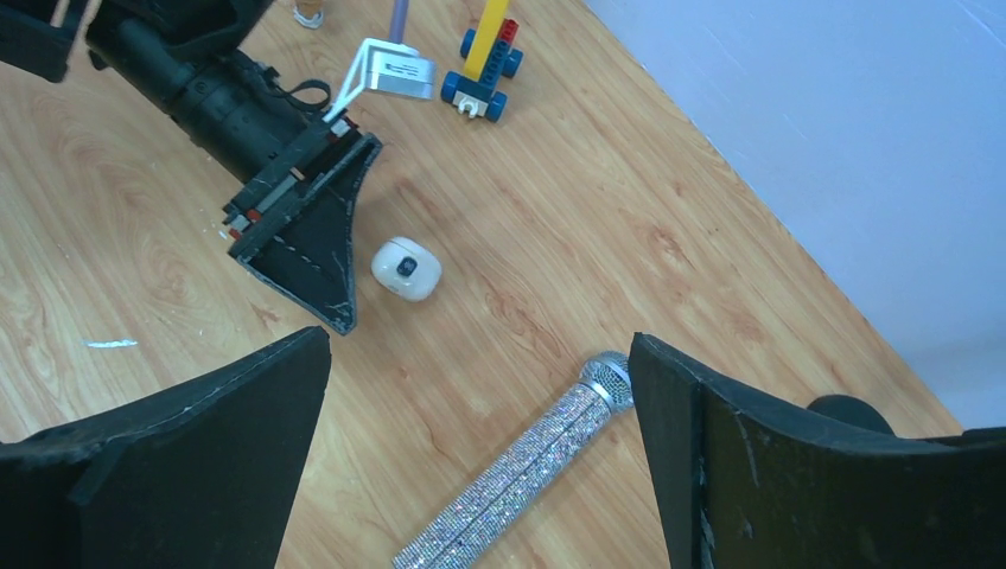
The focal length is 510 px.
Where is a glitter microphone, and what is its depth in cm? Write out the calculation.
Position in the image: (522, 468)
Endpoints: (502, 454), (541, 492)
Size in the image = √((541 − 502)² + (492 − 454)²) = 54 px
Real size ≈ 3.7 cm
Distance from the camera = focal length × real size / size in the image = 510 × 3.7 / 54 = 34.9 cm
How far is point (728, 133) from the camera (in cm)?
56.8
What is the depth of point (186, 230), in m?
0.388
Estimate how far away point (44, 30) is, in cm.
23.0
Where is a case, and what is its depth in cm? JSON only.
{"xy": [406, 268], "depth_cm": 39.6}
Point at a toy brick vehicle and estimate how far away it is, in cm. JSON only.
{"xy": [484, 65], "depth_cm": 45.1}
